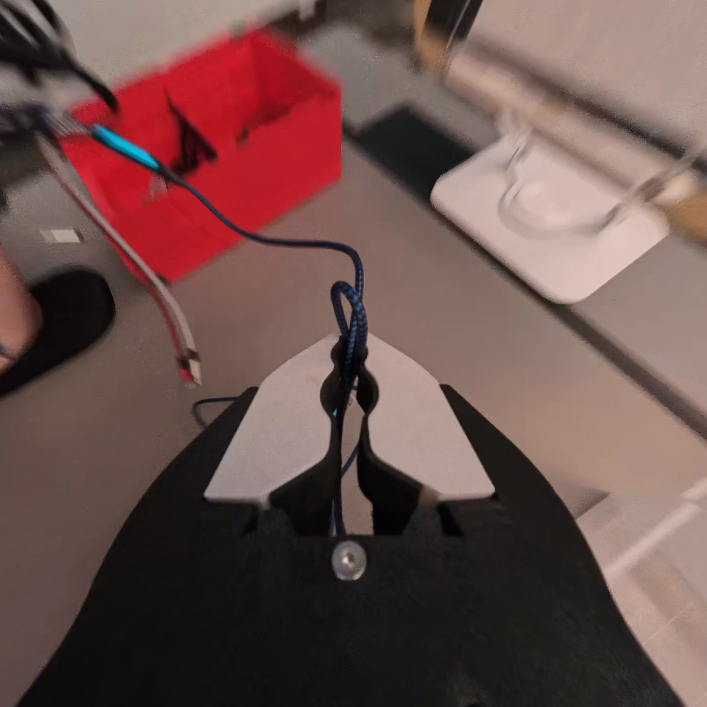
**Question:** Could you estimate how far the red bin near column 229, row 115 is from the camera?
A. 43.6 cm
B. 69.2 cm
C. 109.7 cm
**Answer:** A

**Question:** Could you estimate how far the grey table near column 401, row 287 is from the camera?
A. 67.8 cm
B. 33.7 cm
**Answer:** B

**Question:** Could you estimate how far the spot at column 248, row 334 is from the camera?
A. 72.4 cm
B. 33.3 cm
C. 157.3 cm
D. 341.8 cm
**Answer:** B

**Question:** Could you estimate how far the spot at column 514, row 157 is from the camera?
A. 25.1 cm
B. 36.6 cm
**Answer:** B

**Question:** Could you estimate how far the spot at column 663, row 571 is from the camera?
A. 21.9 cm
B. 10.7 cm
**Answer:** A

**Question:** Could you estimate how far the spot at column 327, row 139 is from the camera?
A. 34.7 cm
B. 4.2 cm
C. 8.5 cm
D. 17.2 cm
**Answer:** A

